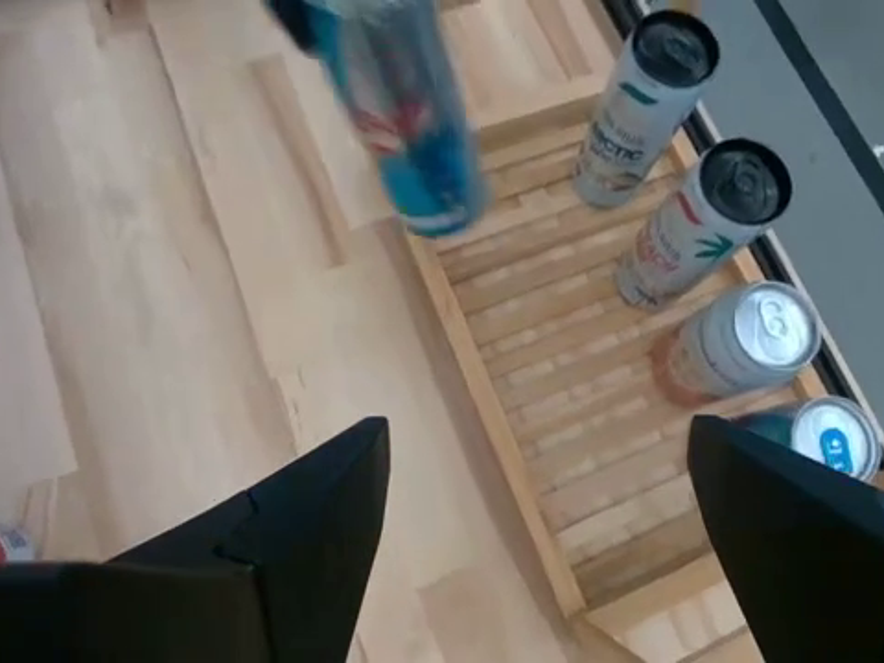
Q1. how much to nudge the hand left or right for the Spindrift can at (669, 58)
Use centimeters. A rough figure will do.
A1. Just about 10 centimeters right.

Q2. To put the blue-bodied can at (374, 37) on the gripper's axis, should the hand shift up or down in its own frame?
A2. It's up in the gripper's frame.

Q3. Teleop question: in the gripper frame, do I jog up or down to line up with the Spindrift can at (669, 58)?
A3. The gripper should go up.

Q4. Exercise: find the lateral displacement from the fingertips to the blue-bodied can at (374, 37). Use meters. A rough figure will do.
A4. 0.06 meters left, approximately.

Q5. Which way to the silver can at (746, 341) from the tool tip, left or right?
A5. My answer: right.

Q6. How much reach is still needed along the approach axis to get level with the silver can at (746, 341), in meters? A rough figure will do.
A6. About 0.23 meters.

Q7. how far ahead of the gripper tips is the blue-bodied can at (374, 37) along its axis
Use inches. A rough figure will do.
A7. 6 inches in the pointing direction.

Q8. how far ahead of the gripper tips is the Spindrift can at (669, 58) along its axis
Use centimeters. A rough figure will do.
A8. 30 centimeters along the approach axis.

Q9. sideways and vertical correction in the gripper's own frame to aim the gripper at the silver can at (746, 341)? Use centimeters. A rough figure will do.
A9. Go 14 centimeters right and 7 centimeters down.

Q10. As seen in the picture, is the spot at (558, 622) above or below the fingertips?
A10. The spot at (558, 622) appears below the fingertips in the picture.

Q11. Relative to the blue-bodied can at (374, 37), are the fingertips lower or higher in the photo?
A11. In the photo, the fingertips appear lower than the blue-bodied can at (374, 37).

